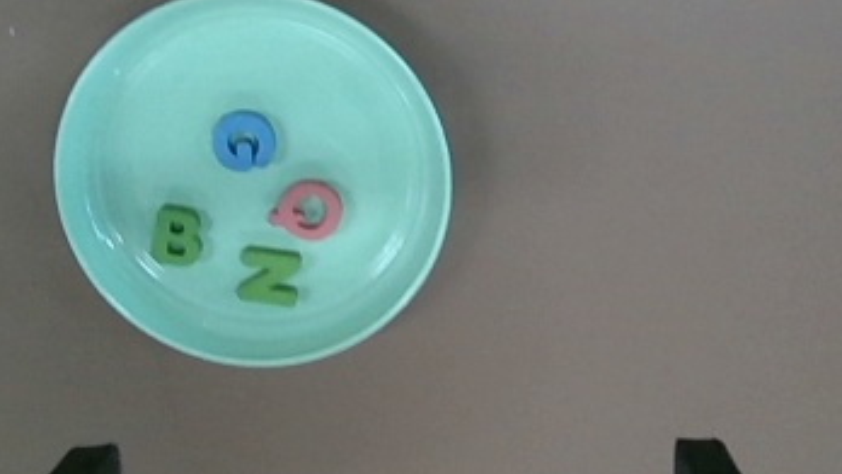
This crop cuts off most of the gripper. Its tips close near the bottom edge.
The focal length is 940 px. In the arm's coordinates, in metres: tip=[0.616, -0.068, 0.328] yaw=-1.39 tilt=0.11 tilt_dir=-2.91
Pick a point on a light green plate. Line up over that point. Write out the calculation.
Light green plate: pixel (209, 288)
Where the gripper would land: (428, 102)
Error right in the image ≈ -0.121 m
Error up in the image ≈ -0.105 m
Image right, in the arm's axes = (cos(yaw), sin(yaw)) = (cos(-1.39), sin(-1.39)) = (0.180, -0.984)
Image up, in the arm's axes = (-sin(yaw), cos(yaw)) = (0.984, 0.180)
Move = error right × image right + error up × image up = -0.121 × (0.180, -0.984) + (-0.105) × (0.984, 0.180) = (-0.125, 0.100) m
New position = tip + move = (0.616, -0.068) + (-0.125, 0.100) = (0.491, 0.032) m
Length of the move = √((-0.125)² + 0.100²) = 0.160 m
Lined up before the move (within 0.02 m)? 0.160 ≥ 0.02, so no
